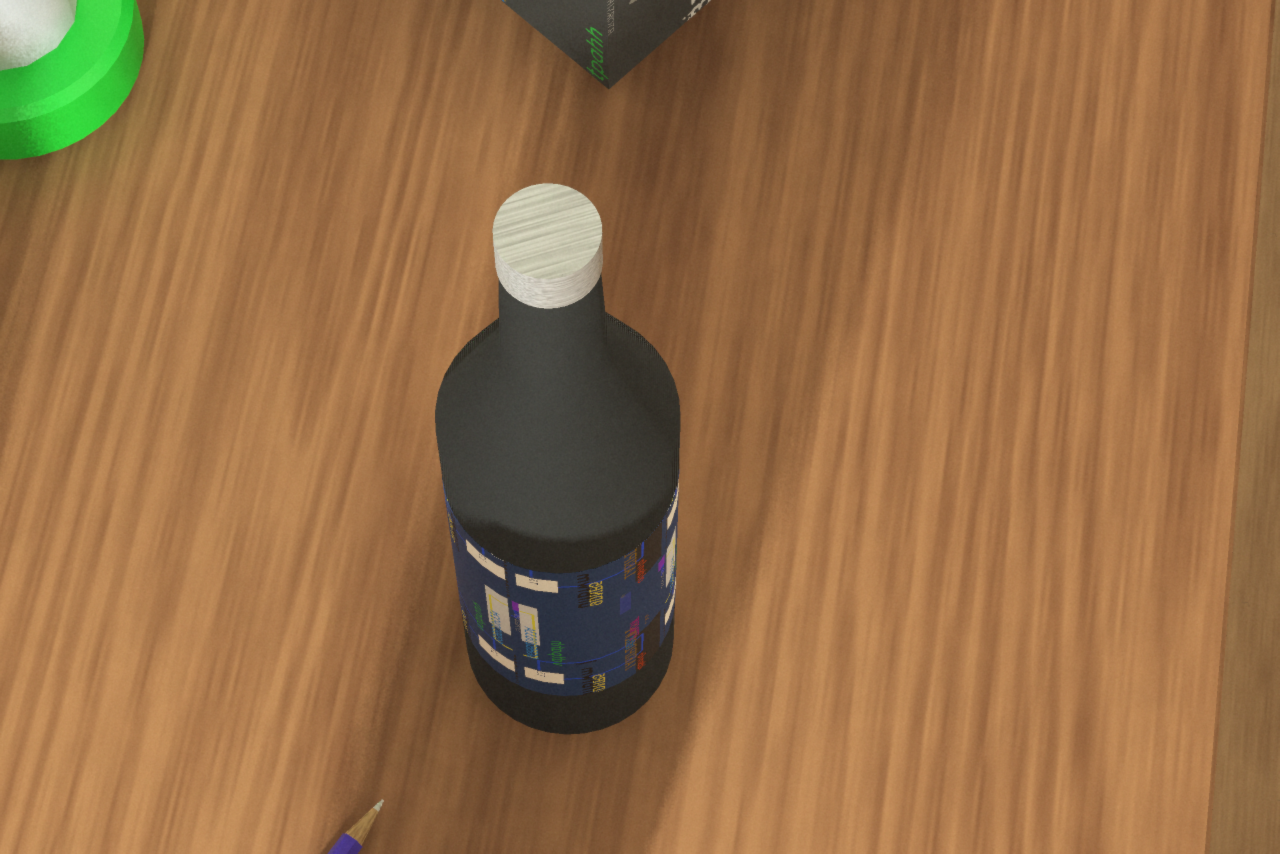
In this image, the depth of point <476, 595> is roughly 0.966 metres.
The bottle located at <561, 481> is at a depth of 0.871 metres.
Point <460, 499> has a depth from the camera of 0.900 metres.
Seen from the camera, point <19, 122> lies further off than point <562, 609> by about 0.185 metres.
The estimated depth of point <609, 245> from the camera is 1.138 metres.
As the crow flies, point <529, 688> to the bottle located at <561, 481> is 0.163 metres.
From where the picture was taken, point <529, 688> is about 1.014 metres away.
